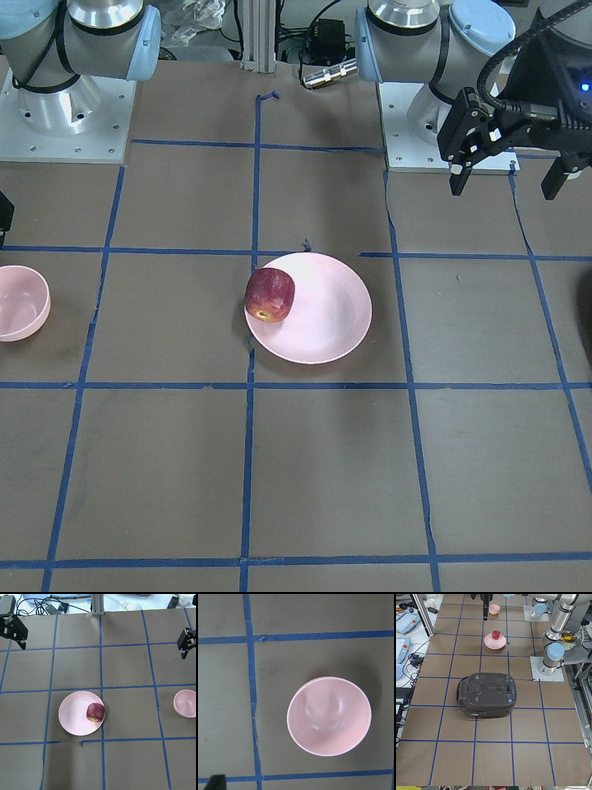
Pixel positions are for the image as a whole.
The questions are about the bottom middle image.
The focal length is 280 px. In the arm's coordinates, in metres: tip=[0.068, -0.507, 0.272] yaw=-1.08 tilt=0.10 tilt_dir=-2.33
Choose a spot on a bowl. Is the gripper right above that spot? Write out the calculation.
Bowl: at (329, 716)
Going straight down, the gripper lands at: (291, 683)
Offset right in the picture ≈ 0.060 m
Offset up in the picture ≈ -0.056 m
Picture right, in the arm's axes = (cos(yaw), sin(yaw)) = (cos(-1.08), sin(-1.08)) = (0.471, -0.882)
Picture up, in the arm's axes = (-sin(yaw), cos(yaw)) = (0.882, 0.471)
Move = offset right * picture right + offset up * picture up = 0.060 * (0.471, -0.882) + (-0.056) * (0.882, 0.471) = (-0.021, -0.079) m
Target = tip + move = (0.068, -0.507) + (-0.021, -0.079) = (0.047, -0.586) m
Distance to move = sqrt((-0.021)^2 + (-0.079)^2) = 0.082 m
Lined up (within 0.02 m)? 0.082 >= 0.02, so no
